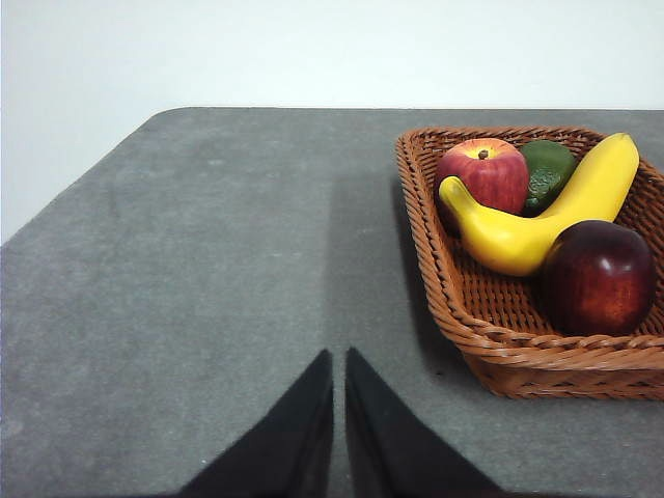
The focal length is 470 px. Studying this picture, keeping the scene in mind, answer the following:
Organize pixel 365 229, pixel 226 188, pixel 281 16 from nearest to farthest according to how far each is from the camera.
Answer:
1. pixel 365 229
2. pixel 226 188
3. pixel 281 16

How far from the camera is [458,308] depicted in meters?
0.224

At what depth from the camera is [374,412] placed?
0.290 ft

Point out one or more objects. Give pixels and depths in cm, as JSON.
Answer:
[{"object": "green fruit", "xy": [549, 171], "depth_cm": 37.2}, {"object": "plum", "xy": [597, 278], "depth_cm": 26.0}, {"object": "brown wicker basket", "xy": [448, 292], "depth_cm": 23.3}, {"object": "yellow banana", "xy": [540, 218], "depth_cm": 31.9}, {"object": "red apple", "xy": [482, 174], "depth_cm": 33.3}]

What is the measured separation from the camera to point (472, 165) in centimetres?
34.0

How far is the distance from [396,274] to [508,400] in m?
0.125

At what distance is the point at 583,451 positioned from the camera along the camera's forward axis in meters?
0.231

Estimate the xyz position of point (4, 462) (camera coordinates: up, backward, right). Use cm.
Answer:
(-10.2, -22.5, -16.1)

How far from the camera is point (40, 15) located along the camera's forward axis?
24.80 inches

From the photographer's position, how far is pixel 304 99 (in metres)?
0.689

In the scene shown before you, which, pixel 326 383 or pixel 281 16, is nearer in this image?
pixel 326 383

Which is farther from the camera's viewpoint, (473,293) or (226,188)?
(226,188)

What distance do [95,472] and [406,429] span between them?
201 millimetres

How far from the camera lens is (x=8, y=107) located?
694 mm

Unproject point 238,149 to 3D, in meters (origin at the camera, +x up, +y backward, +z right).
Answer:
(0.119, -0.563, -0.121)

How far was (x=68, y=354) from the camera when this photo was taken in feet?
0.932

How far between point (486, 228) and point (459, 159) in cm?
7.4

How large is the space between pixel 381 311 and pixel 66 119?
2.059 ft
